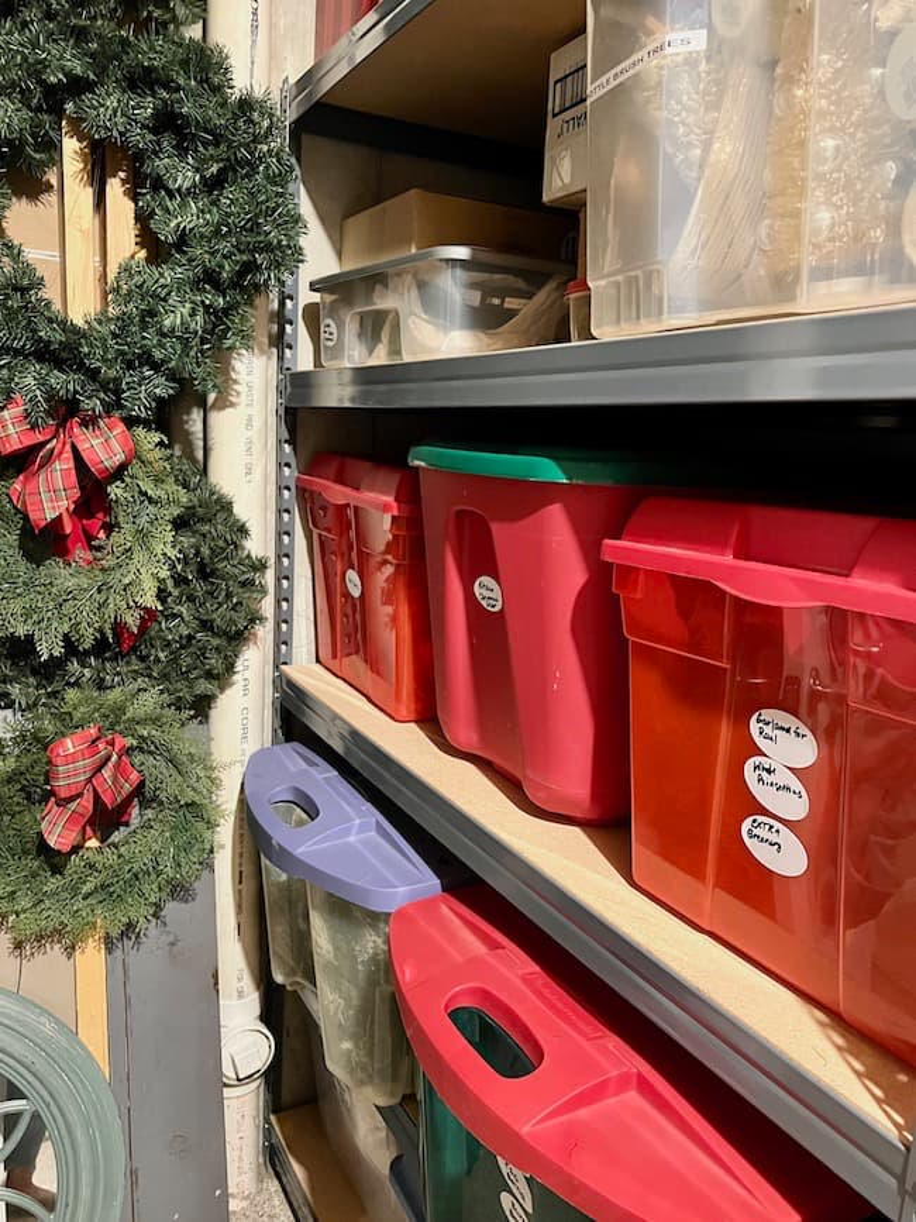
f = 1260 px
Q: The cardboard box at (448, 230) or the red plastic storage bin at (531, 618): which one is nearer the camera? Tell me briefly.
A: The red plastic storage bin is nearer the lens.
Q: Please report the distance between the lens and the teal bin lid at (561, 465). In m, please. No need to be exact. Tell me briefly.
A: About 1.4 m.
Q: What is the depth value of the red plaid bow at (88, 788) in m? No need to be exact. Tell me briefly.
A: About 1.7 m from the camera.
Q: Ranking pixel (757, 519) and pixel (52, 174) by distance from the camera, which comes out farther? Tell me briefly.
A: That's pixel (52, 174).
Q: Which one is closer up, pixel (275, 439) or pixel (468, 713)? Tell me briefly.
A: That would be pixel (468, 713).
